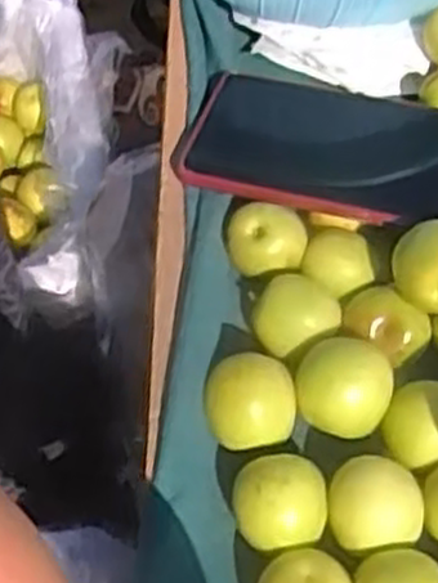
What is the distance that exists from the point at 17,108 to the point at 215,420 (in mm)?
442

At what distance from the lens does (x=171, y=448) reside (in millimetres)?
390

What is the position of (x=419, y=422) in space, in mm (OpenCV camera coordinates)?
(80, 51, 395)

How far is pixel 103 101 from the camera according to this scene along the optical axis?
690 millimetres

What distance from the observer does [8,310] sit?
1.437 feet

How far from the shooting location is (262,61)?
534 mm

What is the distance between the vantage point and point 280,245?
43.2 centimetres

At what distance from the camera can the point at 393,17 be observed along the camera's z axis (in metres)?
0.506

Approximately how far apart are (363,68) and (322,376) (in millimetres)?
204

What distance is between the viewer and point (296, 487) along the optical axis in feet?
1.223

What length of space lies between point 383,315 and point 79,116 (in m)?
0.323

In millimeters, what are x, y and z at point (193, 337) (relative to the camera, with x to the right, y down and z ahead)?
(-10, 19, 418)

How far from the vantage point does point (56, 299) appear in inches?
23.68

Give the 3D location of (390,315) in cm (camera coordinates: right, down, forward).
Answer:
(7.4, 1.0, 41.9)

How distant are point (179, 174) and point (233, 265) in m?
0.051

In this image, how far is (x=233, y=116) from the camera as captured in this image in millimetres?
542
